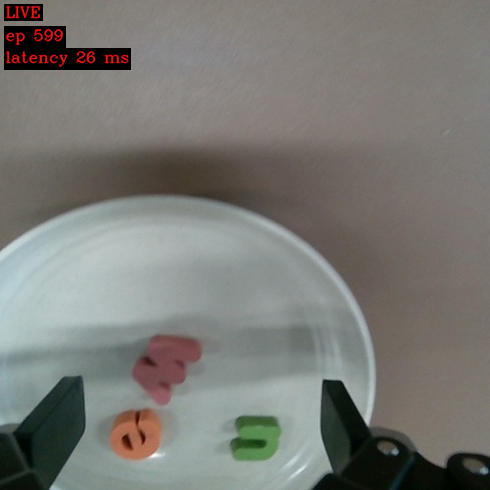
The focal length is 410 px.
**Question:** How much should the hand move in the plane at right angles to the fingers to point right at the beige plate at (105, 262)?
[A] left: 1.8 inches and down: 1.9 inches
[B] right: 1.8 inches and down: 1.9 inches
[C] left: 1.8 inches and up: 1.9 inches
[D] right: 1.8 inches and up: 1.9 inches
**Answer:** [C]

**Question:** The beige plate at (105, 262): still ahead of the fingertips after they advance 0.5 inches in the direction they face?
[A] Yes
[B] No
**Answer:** [A]

